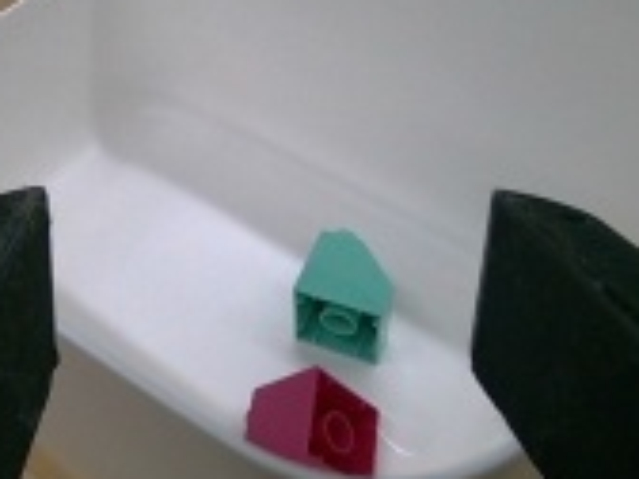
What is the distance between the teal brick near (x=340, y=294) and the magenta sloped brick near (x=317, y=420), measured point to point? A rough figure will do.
2 in
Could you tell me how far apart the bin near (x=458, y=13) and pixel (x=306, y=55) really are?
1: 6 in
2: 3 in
2: 3 in
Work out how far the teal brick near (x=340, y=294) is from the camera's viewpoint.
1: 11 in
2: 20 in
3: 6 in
1: 11 in
